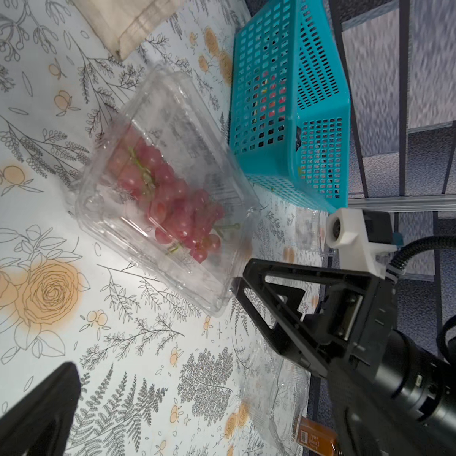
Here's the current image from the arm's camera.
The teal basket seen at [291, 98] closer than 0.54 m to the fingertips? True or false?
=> True.
